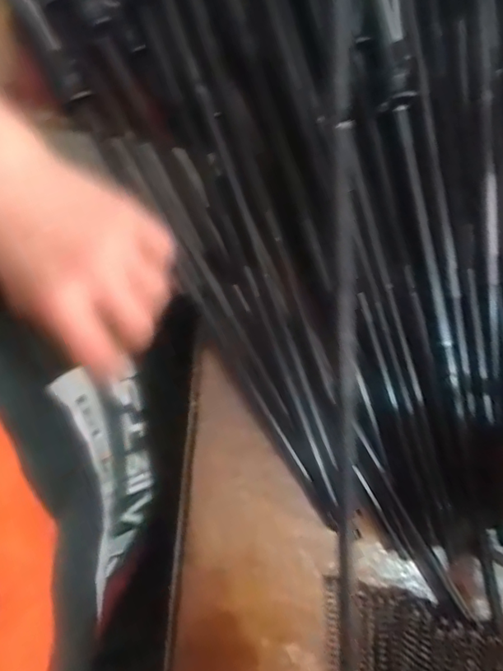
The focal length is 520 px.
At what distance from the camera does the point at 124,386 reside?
39.9cm

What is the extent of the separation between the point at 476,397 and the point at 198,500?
0.217m

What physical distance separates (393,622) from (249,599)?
0.322 feet

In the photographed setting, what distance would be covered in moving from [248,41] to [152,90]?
0.082m

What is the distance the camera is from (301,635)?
0.404 meters

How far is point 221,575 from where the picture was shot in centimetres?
39.1

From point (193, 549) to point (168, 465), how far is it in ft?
0.335

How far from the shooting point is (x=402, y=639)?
39.8 centimetres

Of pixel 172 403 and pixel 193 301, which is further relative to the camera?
pixel 172 403

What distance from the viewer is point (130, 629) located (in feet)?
1.482

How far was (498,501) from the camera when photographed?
1.371ft

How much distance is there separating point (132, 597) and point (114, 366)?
26.2 cm

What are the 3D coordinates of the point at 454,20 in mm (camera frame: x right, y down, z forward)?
(147, -236, 384)

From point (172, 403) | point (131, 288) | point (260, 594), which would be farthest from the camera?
point (172, 403)

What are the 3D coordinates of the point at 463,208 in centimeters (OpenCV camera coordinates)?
(15.2, -9.8, 40.1)

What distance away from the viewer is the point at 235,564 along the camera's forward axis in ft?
1.296

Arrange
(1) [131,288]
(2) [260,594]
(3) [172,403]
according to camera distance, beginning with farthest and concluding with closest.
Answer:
1. (3) [172,403]
2. (2) [260,594]
3. (1) [131,288]

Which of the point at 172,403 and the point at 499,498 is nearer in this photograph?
the point at 499,498

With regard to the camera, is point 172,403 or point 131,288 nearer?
point 131,288

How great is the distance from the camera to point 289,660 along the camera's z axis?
396 mm

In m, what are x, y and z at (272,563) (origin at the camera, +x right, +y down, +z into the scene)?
(0.010, 0.160, 0.402)

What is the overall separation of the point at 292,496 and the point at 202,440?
0.077m

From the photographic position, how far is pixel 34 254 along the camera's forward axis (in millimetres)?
232
